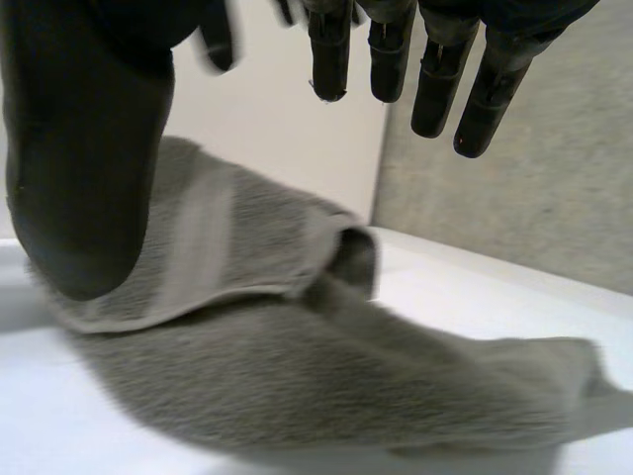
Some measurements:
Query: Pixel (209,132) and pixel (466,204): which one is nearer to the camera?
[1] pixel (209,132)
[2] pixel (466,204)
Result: 1
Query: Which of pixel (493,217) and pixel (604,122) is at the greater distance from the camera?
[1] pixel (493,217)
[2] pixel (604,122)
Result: 1
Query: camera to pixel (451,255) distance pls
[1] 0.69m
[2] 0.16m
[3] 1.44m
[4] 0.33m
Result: 1
